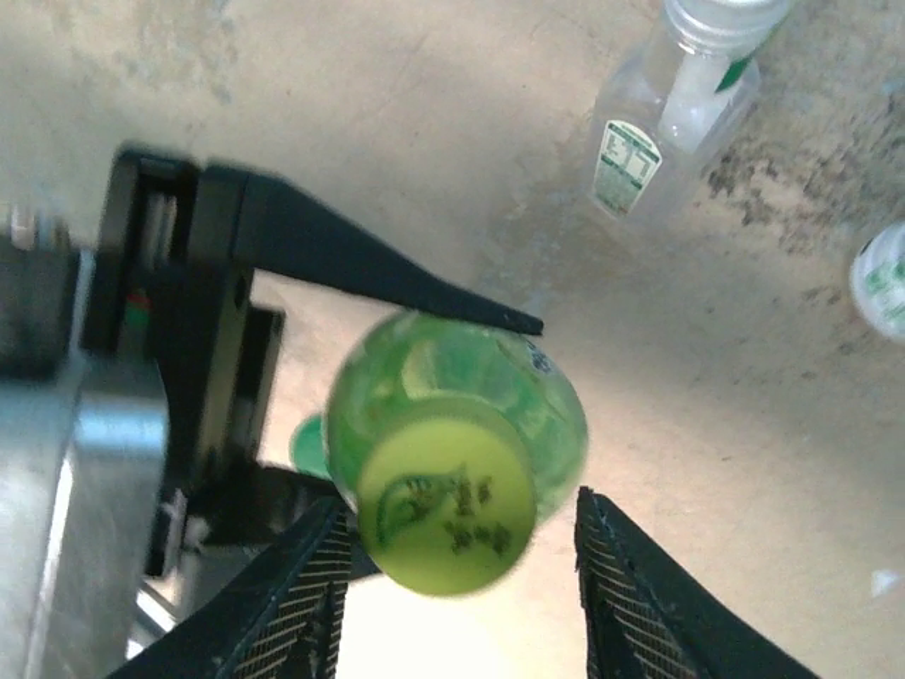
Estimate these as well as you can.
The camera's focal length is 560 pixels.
After a left-right flip of the image, is the green bottle seen at (457,427) to the left or right of the white bottle seen at (676,99)?
right

If the picture were mirrored top-to-bottom, would the green bottle seen at (457,427) then sit nearer the top edge than the white cap seen at (733,27)?
yes

A bar sliding in from the left side of the image would reach which one last, the white cap seen at (733,27) or the green bottle seen at (457,427)?
the white cap

If this picture were projected onto a screen, which side would the white bottle seen at (676,99) be on for the audience in front: left or right?
right

A robot reported the green bottle seen at (457,427) as the less distant object compared with the white cap seen at (733,27). Was that report accurate?
yes

If the two were slid sideways, each keeping its distance from the camera, until they overlapped in the picture, which of the white bottle seen at (676,99) or the green bottle seen at (457,427) would be on top?
the green bottle

